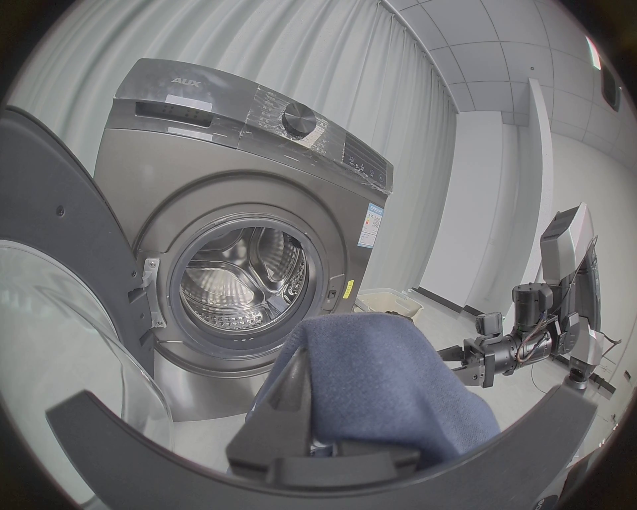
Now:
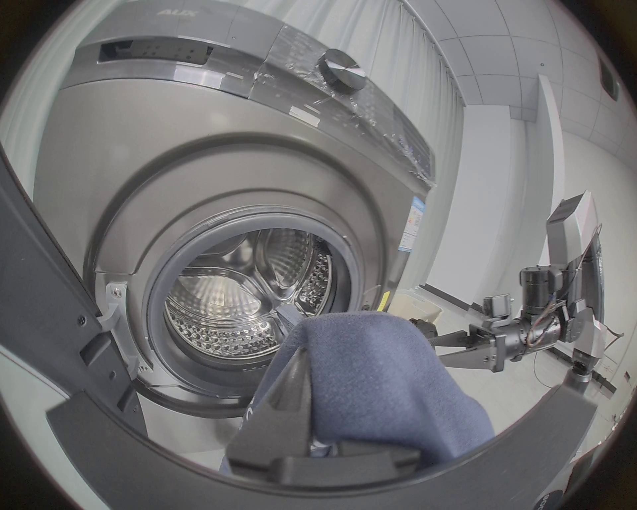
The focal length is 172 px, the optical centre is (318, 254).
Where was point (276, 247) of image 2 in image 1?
[269, 247]
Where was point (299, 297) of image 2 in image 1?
[287, 291]
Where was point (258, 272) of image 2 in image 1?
[252, 267]
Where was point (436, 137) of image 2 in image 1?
[425, 145]
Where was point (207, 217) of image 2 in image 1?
[215, 220]
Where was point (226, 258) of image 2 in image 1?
[225, 254]
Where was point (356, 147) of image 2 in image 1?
[311, 172]
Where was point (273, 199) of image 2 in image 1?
[255, 209]
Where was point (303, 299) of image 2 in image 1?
[290, 292]
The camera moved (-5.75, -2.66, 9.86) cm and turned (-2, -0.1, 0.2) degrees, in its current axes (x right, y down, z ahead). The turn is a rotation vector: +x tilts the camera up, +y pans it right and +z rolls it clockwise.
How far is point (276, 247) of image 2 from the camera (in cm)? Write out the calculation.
Same point in image 1: (269, 247)
Lens distortion: small
Corrected for the turn = (269, 247) rotated by (2, 0.1, -0.2) degrees = (269, 241)
Shift in x = 269 - 276 = -7 px, too small to triangulate
Depth ≈ 51.4 cm
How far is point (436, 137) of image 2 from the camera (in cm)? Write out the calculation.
Same point in image 1: (425, 145)
Lens distortion: too large to triangulate
Depth ≈ 125.4 cm
